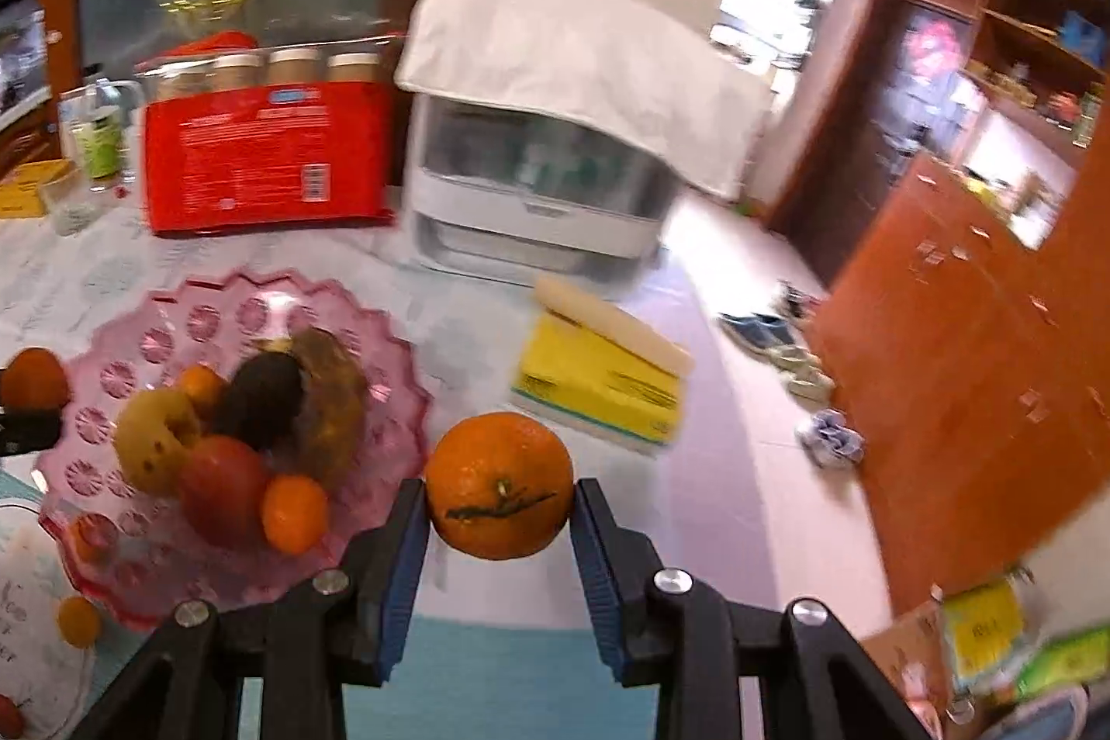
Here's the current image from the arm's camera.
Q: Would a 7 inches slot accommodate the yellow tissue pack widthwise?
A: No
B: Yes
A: B
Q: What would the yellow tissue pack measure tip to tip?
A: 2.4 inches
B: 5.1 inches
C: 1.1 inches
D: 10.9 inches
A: B
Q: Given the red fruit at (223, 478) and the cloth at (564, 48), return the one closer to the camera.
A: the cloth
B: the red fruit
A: B
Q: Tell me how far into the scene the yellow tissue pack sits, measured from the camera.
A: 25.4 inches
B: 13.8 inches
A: B
